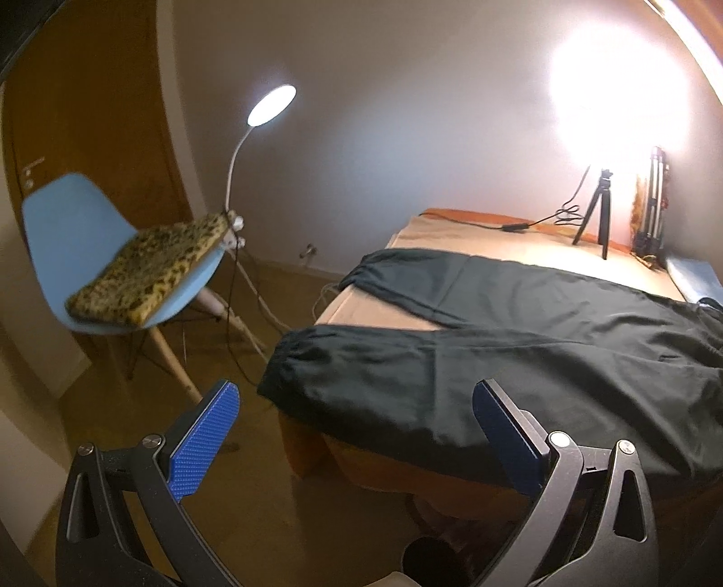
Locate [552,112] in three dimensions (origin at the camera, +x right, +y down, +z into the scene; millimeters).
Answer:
(439, -414, 396)

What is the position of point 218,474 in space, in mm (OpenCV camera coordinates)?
(-348, 447, 523)

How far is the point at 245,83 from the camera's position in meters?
0.699

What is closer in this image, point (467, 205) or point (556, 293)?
point (556, 293)

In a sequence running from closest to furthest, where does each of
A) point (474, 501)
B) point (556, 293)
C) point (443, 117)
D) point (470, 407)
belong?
1. point (470, 407)
2. point (474, 501)
3. point (556, 293)
4. point (443, 117)

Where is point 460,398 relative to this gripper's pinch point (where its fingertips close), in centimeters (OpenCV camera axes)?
(10.4, 6.9, 12.1)

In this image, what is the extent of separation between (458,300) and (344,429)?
239 millimetres

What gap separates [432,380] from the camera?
0.915 feet

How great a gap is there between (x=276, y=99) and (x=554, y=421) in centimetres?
59.6

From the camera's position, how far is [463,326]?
0.335 meters

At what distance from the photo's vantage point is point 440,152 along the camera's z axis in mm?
604

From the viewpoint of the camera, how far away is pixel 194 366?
804 millimetres

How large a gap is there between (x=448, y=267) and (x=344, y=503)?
516 millimetres

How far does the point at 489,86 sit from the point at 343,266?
0.775 m

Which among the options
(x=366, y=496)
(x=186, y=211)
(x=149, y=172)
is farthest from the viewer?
(x=186, y=211)

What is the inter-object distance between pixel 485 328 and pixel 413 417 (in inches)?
5.91

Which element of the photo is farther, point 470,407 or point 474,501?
point 474,501

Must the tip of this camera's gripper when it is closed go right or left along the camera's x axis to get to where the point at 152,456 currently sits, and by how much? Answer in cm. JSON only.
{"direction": "left", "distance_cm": 5.7}

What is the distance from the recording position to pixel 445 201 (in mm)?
682

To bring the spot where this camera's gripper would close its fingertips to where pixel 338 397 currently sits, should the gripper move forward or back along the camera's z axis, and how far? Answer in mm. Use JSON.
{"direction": "forward", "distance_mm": 153}

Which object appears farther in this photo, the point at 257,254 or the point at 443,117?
the point at 257,254

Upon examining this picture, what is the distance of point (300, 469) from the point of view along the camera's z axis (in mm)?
492

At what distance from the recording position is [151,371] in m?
0.805

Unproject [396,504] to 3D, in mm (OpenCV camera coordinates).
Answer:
(80, 424, 442)

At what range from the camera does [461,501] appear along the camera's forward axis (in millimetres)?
312

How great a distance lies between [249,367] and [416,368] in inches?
25.53

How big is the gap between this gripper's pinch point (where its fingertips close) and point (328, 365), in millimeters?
188
